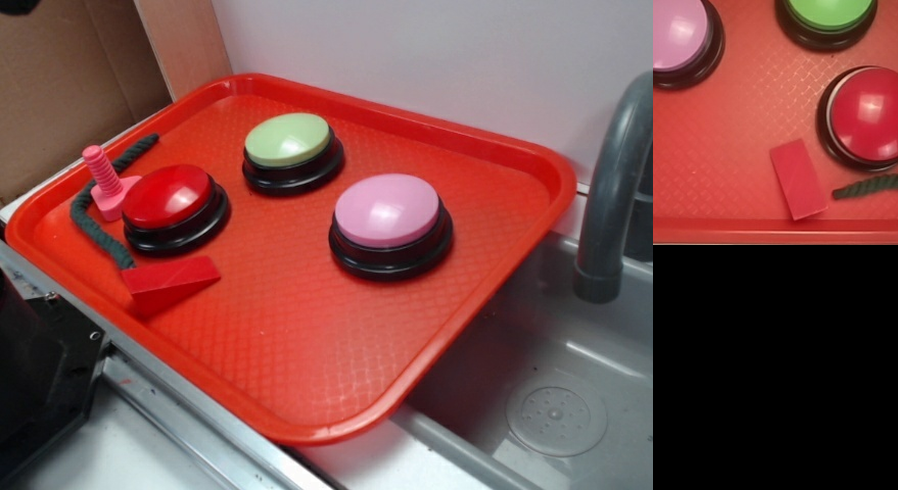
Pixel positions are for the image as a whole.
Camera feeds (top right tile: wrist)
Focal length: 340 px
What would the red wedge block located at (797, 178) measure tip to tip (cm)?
Approximately 6.3 cm.

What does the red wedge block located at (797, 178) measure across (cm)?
It measures about 3.1 cm.

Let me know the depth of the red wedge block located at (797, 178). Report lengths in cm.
It's roughly 28.3 cm from the lens.

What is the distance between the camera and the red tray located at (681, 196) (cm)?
About 28.5 cm.

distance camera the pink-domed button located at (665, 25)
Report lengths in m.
The camera is 0.255 m from the pink-domed button located at (665, 25).

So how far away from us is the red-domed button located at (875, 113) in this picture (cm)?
Maybe 25.8 cm.

